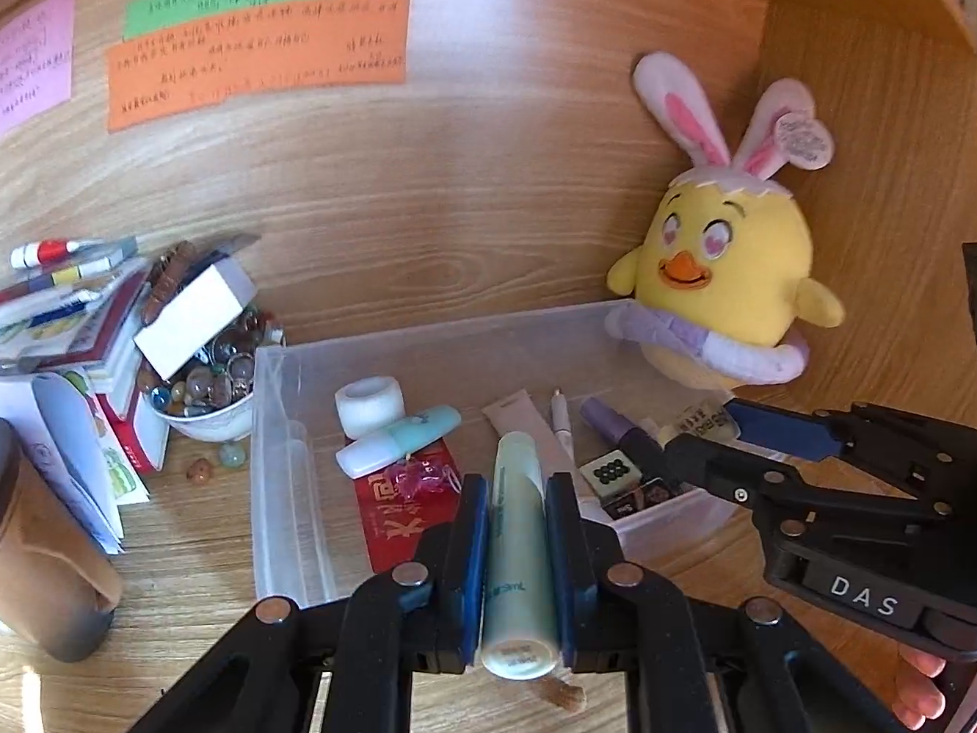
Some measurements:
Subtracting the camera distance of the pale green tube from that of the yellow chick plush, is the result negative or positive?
Positive
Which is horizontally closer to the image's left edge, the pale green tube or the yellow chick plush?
The pale green tube
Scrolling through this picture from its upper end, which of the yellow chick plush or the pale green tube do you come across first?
The yellow chick plush
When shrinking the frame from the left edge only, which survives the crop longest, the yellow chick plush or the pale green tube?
The yellow chick plush
